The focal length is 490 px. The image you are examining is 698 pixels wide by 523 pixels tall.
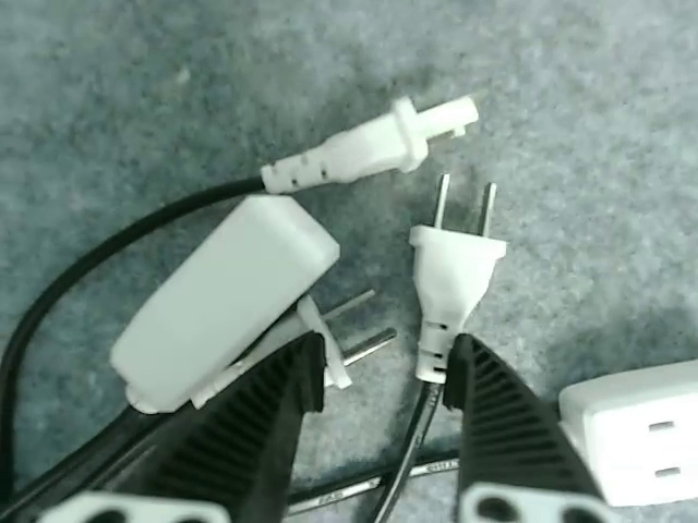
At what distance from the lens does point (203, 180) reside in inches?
5.51

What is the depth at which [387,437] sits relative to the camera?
14.8 centimetres

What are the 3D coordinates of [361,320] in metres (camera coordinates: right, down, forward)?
(0.000, 0.018, 0.147)

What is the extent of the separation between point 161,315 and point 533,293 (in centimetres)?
10.6

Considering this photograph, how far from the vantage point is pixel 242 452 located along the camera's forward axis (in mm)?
90

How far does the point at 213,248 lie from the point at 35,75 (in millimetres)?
75

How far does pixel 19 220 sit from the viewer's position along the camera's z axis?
0.447 feet

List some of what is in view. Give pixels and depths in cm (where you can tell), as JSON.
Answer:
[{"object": "white outlet block", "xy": [224, 300], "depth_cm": 11.6}, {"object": "white two-prong plug", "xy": [455, 265]}]

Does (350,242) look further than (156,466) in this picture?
Yes

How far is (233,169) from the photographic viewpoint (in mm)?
141

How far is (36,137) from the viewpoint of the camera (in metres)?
0.14

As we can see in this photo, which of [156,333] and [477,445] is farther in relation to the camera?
[156,333]

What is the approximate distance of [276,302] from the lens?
117 mm

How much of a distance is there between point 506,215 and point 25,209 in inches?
5.41

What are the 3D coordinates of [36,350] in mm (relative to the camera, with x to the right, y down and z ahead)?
(-90, 25, 137)

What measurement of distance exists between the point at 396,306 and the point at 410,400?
0.03 metres

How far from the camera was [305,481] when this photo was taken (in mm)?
146

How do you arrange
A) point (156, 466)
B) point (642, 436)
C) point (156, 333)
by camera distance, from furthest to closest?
point (642, 436) > point (156, 333) > point (156, 466)
